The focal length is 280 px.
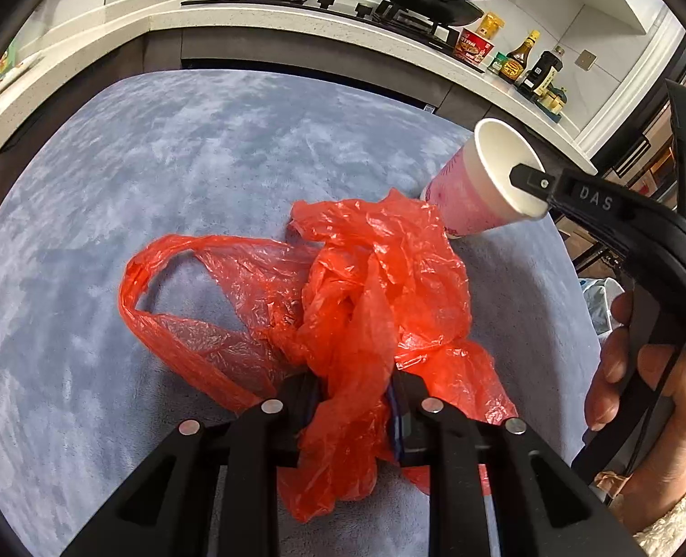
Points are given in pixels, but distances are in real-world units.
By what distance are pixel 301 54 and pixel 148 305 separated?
0.546 m

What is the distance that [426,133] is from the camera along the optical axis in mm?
296

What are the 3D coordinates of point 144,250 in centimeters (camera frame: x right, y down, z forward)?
(-10.7, -1.5, 12.2)

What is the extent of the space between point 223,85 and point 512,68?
1015 mm

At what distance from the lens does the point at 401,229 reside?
12.5 cm

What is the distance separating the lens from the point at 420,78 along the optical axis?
0.467 metres

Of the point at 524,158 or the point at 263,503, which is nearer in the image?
the point at 263,503

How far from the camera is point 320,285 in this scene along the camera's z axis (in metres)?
0.112

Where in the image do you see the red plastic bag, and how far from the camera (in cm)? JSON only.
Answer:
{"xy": [374, 300], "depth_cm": 9.6}

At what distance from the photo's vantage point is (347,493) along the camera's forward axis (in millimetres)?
78

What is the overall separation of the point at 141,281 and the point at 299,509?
12.6 cm

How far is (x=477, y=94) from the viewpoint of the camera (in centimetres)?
48.5

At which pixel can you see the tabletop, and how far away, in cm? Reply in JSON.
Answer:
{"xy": [192, 159], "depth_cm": 18.0}

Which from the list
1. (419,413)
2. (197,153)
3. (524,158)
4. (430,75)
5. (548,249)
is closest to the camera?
(419,413)

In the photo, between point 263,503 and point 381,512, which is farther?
point 381,512

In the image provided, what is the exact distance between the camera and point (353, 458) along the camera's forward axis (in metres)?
0.081

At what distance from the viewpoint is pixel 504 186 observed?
160 millimetres

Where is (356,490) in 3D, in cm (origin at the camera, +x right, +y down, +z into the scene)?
(0.4, 7.6, 7.9)

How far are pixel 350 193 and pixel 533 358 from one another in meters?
0.193
